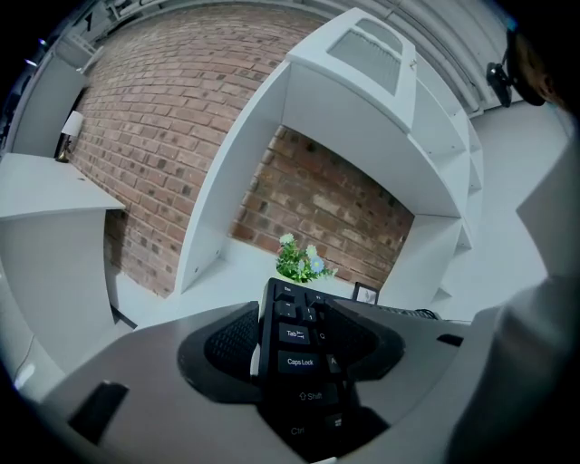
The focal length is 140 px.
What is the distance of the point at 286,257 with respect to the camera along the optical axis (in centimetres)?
35.4

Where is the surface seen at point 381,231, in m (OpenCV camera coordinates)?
(0.437, -0.006, 0.583)

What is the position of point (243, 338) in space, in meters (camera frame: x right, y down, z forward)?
(-0.029, 0.065, 0.069)

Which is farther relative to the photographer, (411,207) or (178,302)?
(411,207)

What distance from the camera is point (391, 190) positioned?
46.3cm

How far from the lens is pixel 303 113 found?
30.9cm

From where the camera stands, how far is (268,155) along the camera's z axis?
0.464 m

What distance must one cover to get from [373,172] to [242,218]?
1.683 feet

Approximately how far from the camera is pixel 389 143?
263 mm

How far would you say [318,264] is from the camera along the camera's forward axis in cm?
29.3

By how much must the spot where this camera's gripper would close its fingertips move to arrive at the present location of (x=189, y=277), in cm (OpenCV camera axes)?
(-20.8, 3.7, 12.1)

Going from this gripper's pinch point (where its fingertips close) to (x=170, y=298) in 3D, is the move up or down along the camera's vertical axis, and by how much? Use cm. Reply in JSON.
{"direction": "down", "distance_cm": 6.6}

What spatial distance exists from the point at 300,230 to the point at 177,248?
1.694 feet

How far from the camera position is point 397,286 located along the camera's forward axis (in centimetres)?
46.8

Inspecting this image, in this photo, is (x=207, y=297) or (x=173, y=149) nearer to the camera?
(x=207, y=297)

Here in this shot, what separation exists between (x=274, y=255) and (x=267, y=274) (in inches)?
2.73

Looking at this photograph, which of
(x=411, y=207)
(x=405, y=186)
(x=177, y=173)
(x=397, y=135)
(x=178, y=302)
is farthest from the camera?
(x=411, y=207)

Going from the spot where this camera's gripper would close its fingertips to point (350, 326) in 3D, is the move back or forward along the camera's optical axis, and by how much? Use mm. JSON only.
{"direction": "back", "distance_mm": 46}

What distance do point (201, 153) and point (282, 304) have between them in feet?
1.933

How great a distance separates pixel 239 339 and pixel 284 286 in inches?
2.12

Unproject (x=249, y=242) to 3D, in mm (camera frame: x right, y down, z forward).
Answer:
(-153, 37, 508)

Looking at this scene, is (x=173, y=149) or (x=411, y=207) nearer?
(x=173, y=149)

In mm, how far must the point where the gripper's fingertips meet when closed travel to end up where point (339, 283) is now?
462

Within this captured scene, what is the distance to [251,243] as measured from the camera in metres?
0.510

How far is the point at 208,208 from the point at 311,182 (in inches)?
15.57

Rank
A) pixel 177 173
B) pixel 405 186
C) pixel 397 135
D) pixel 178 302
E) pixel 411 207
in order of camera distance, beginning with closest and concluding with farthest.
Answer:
pixel 178 302 → pixel 397 135 → pixel 405 186 → pixel 177 173 → pixel 411 207

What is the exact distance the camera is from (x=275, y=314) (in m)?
0.092
